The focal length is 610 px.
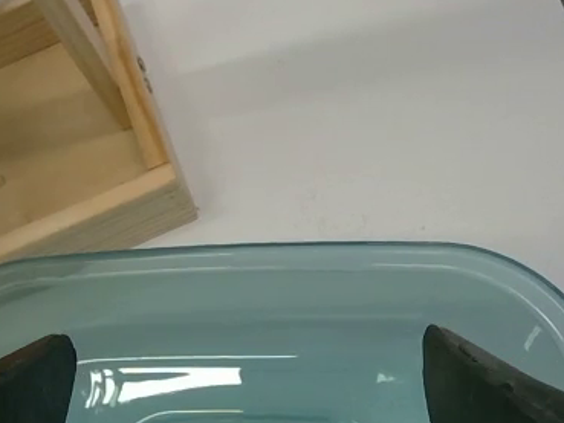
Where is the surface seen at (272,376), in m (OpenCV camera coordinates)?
(-0.006, 0.101, 0.361)

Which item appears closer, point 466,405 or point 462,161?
point 466,405

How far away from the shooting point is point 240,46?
0.50 meters

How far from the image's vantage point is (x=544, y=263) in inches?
14.77

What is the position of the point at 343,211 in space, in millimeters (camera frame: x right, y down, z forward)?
(41, 1, 415)

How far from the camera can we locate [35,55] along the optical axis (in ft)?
1.73

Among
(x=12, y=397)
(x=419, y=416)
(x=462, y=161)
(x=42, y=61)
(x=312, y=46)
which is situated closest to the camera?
(x=12, y=397)

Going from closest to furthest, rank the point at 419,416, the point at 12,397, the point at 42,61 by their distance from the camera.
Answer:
the point at 12,397, the point at 419,416, the point at 42,61

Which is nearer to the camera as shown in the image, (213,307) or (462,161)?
(213,307)

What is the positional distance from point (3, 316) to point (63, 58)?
26.2 centimetres

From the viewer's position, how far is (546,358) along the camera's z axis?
282 mm

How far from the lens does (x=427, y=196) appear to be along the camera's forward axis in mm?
410

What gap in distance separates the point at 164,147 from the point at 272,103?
0.346 feet

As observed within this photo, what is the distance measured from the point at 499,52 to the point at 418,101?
0.235ft

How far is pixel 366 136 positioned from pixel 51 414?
1.132 ft

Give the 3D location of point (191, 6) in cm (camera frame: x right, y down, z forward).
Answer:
(-7.7, -17.4, 53.2)

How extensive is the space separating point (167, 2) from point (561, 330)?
421mm

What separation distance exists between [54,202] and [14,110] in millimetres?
104

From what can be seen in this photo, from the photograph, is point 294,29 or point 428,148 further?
point 294,29

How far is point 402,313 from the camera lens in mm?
340

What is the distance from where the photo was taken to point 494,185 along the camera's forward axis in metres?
0.41

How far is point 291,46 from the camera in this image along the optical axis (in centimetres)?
49.2

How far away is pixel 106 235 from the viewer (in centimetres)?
40.6
